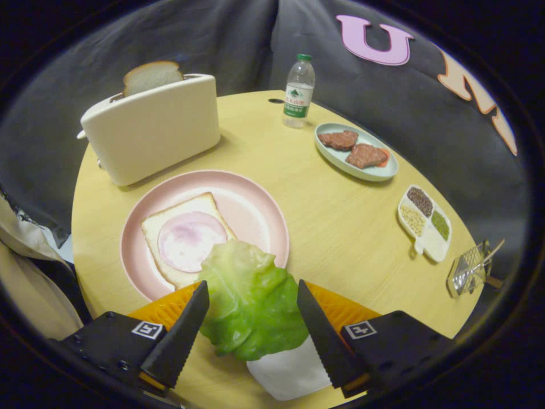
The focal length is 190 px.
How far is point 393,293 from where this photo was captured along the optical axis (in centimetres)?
19.6

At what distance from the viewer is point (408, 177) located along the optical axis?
0.366 meters

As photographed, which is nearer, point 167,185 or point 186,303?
point 186,303

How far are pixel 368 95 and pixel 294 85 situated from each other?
334mm

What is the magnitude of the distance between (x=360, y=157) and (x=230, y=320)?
0.375 meters

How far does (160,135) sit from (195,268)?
224mm

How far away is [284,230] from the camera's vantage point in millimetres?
205

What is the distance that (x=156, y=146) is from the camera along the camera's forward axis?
0.235 metres

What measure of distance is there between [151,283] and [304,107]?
464 mm

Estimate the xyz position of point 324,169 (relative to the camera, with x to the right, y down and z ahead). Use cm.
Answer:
(9.7, -7.5, 33.3)

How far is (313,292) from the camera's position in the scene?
0.115m

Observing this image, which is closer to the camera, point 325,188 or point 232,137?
point 325,188

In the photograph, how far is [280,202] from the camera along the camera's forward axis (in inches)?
10.73

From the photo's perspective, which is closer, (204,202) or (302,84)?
(204,202)

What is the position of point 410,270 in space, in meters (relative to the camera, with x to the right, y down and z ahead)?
(0.226, 0.116, 0.219)

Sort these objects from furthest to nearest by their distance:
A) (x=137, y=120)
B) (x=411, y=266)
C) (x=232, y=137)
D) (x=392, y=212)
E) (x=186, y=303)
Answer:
(x=232, y=137) → (x=392, y=212) → (x=411, y=266) → (x=137, y=120) → (x=186, y=303)

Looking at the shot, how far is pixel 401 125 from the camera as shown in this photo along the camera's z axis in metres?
0.431

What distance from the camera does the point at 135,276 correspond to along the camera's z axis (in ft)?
0.489

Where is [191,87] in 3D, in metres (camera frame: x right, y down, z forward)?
(-0.114, -0.198, 0.200)

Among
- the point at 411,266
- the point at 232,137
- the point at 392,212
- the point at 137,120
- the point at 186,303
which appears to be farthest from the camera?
the point at 232,137

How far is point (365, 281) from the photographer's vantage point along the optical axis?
20.9 centimetres

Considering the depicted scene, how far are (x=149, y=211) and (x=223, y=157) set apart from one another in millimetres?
170

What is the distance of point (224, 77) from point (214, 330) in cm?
95.9
